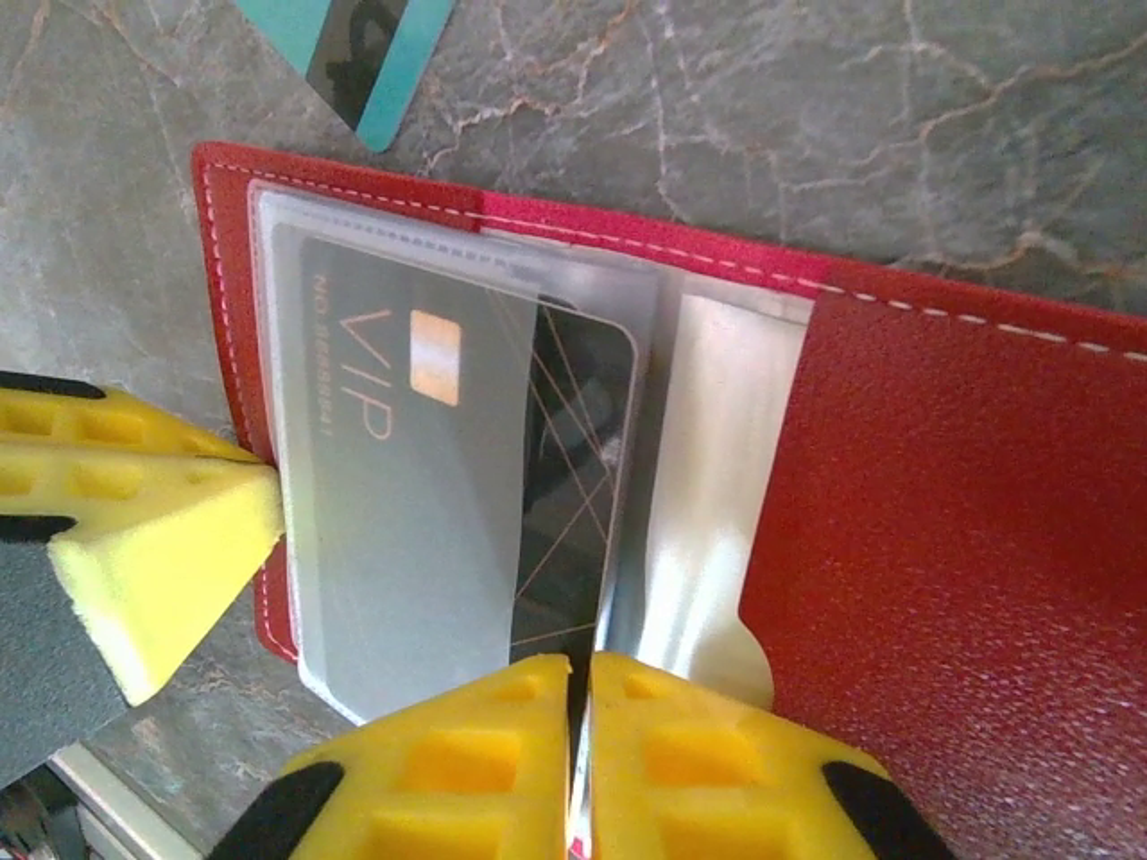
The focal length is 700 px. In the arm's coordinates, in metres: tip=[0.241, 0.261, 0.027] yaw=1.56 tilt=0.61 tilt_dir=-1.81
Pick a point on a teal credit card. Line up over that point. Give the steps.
Teal credit card: at (364, 52)
Where the gripper would land: (613, 657)
Gap right in the picture ~ -0.041 m
Gap up in the picture ~ 0.081 m
Picture right, in the arm's axes = (cos(yaw), sin(yaw)) = (cos(1.56), sin(1.56)) = (0.011, 1.000)
Picture up, in the arm's axes = (-sin(yaw), cos(yaw)) = (-1.000, 0.011)
Move = gap right * picture right + gap up * picture up = -0.041 * (0.011, 1.000) + 0.081 * (-1.000, 0.011) = (-0.081, -0.040) m
Goal = tip + move = (0.241, 0.261) + (-0.081, -0.040) = (0.160, 0.221) m
Distance to move = sqrt((-0.081)**2 + (-0.040)**2) = 0.090 m
Already lined up (within 0.02 m)? 0.090 >= 0.02, so no
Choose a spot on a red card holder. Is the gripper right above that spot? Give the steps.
Red card holder: at (945, 595)
Where the gripper would land: (613, 657)
Gap right in the picture ~ 0.040 m
Gap up in the picture ~ 0.022 m
Picture right, in the arm's axes = (cos(yaw), sin(yaw)) = (cos(1.56), sin(1.56)) = (0.011, 1.000)
Picture up, in the arm's axes = (-sin(yaw), cos(yaw)) = (-1.000, 0.011)
Move = gap right * picture right + gap up * picture up = 0.040 * (0.011, 1.000) + 0.022 * (-1.000, 0.011) = (-0.022, 0.040) m
Goal = tip + move = (0.241, 0.261) + (-0.022, 0.040) = (0.219, 0.301) m
Distance to move = sqrt((-0.022)**2 + 0.040**2) = 0.046 m
Lined up (within 0.02 m)? 0.046 >= 0.02, so no
